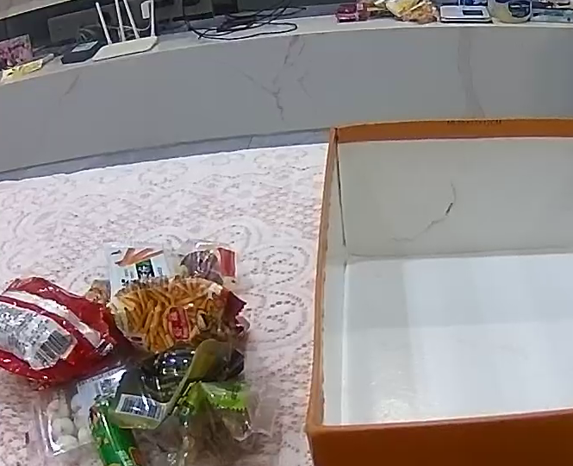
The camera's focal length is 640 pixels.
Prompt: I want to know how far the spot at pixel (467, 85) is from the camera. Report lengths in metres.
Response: ~1.813 m

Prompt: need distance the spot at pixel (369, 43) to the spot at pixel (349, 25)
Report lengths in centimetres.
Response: ~10.5 cm

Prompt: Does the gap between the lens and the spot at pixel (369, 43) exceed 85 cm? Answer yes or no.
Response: yes

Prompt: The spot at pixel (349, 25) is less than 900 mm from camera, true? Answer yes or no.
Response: no

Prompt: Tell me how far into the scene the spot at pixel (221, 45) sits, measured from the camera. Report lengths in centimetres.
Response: ~186.0 cm

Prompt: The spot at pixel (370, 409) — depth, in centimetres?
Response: ~37.4 cm

